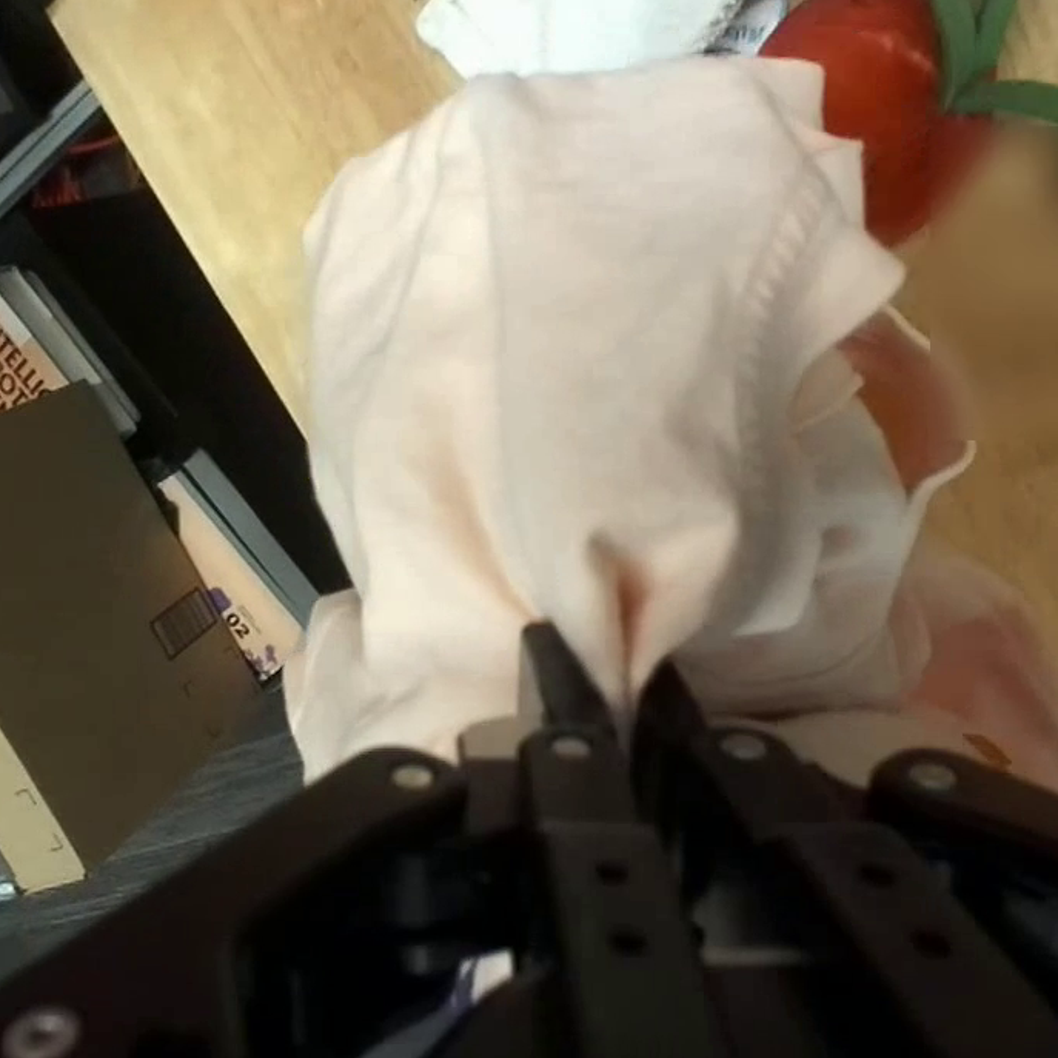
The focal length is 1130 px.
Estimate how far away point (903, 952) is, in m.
0.088
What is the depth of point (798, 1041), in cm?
8.7
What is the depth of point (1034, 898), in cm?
11.1
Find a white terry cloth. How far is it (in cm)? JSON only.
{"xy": [599, 271], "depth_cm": 15.7}
